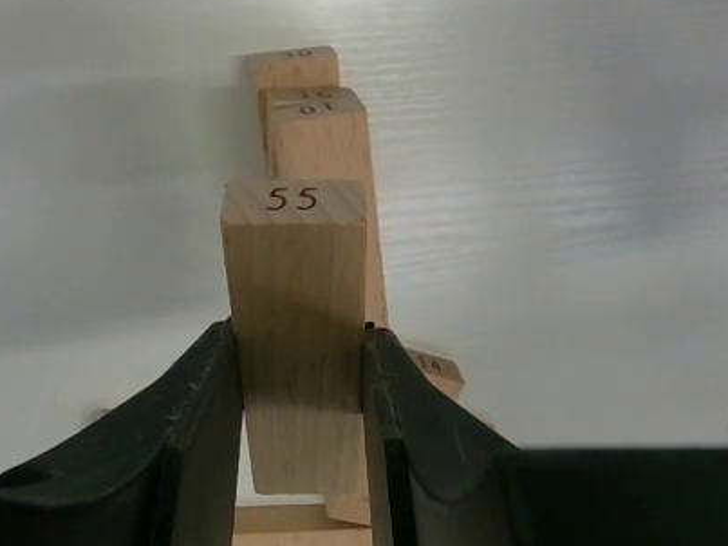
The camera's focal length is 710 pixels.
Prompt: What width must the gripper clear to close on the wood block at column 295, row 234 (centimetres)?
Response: 2.4cm.

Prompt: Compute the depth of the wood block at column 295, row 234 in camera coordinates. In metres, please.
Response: 0.124m.

